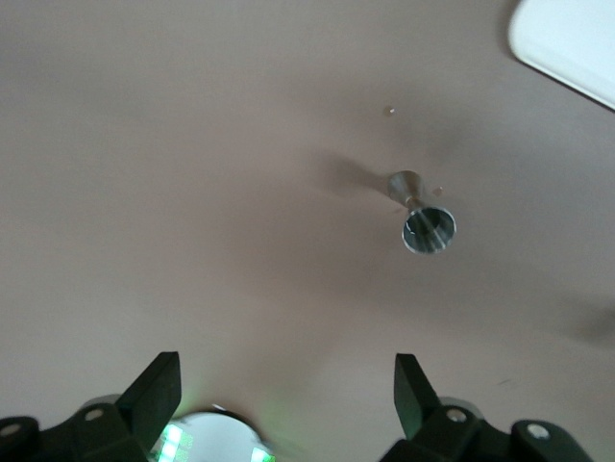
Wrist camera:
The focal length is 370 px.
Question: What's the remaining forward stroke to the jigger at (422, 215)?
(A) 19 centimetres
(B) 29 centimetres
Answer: (A)

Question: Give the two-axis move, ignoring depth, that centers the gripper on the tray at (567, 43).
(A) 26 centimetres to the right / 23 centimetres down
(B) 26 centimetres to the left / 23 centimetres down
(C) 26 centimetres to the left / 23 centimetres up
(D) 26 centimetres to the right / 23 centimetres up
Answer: (D)

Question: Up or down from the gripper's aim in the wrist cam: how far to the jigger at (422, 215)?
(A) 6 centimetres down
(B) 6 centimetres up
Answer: (B)

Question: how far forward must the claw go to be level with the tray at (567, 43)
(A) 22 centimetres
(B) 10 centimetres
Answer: (A)

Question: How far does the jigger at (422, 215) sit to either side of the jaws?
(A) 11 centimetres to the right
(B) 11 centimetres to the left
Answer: (A)

